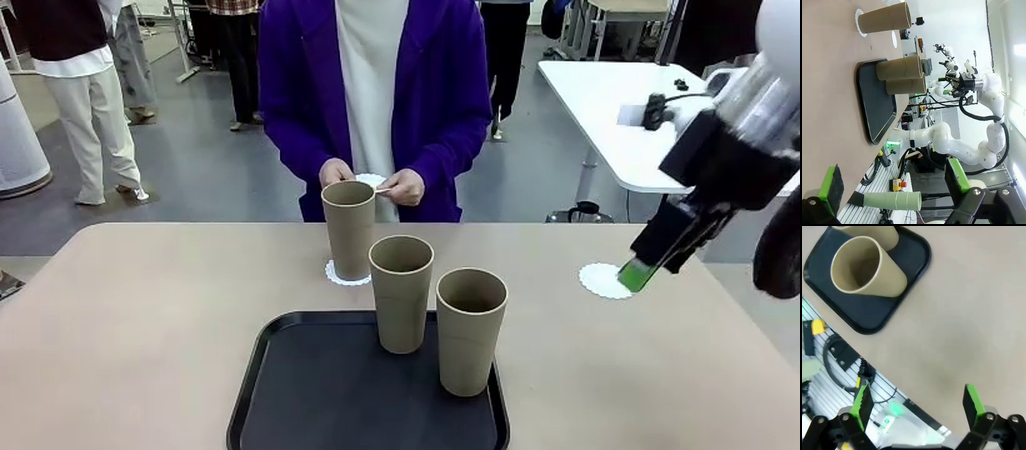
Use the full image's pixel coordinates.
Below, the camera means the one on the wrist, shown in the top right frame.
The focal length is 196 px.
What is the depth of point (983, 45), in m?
3.431
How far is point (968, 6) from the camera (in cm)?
321.7
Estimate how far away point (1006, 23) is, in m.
3.223
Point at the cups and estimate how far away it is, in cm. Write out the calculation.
Position in the image: (898, 67)
Opposite edges: (876, 70), (921, 66)
Size in the image = √((921 - 876)² + (70 - 66)²) = 45 px
Physical size ≈ 16.1 cm
Distance from the camera = focal length × physical size / size in the image = 196 × 16.1 / 45 = 70.1 cm
